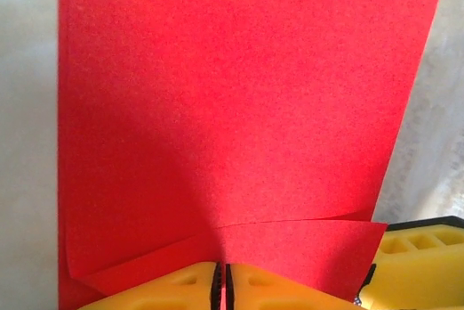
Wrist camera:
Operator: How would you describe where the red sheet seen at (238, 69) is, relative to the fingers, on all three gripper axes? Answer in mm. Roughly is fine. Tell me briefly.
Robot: Estimate: 3 mm right, 55 mm up and 6 mm forward.
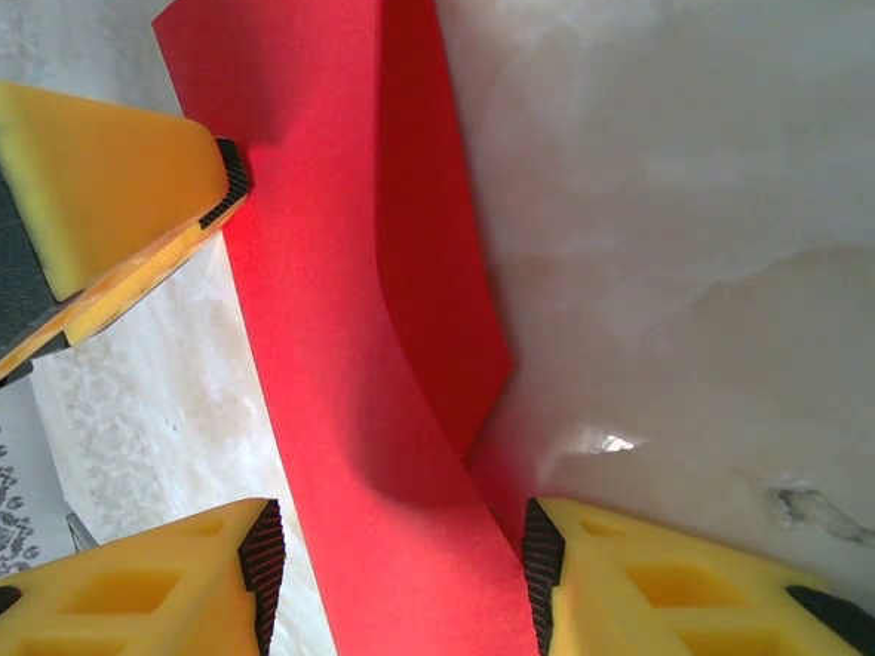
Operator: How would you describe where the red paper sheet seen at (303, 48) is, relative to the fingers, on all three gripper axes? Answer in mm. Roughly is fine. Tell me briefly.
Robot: Estimate: 19 mm left, 68 mm up and 53 mm forward.
